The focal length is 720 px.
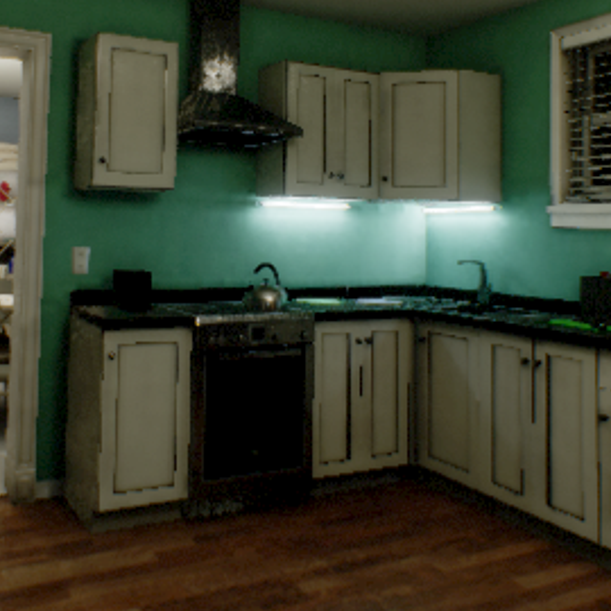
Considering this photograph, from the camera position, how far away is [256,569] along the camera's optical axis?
291 centimetres

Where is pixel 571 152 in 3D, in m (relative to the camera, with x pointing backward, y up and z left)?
(-3.71, 0.79, -1.32)

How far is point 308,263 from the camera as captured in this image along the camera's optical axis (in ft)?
13.5

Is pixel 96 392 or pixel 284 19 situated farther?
pixel 284 19

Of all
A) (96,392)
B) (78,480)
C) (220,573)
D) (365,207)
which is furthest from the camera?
(365,207)

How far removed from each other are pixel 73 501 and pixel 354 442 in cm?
134

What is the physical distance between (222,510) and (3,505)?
3.30ft

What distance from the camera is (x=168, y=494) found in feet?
10.5

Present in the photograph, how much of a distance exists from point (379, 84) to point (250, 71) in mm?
712

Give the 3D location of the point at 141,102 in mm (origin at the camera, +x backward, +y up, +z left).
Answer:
(-3195, 944, 763)

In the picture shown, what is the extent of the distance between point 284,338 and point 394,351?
0.69m

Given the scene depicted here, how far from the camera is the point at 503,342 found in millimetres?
3357

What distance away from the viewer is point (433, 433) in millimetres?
3798

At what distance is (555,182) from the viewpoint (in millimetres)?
3712

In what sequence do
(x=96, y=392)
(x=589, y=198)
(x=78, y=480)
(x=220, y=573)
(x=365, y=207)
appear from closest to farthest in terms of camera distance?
(x=220, y=573), (x=96, y=392), (x=78, y=480), (x=589, y=198), (x=365, y=207)

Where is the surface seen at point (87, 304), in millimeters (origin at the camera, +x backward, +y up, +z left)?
(-3465, 19, 1065)

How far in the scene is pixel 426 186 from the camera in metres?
3.90

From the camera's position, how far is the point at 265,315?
131 inches

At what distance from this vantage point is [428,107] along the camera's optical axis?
3.86 m

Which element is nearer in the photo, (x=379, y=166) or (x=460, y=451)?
(x=460, y=451)

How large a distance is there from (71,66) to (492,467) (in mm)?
2694

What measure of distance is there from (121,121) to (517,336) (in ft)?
6.53

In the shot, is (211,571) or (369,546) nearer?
(211,571)
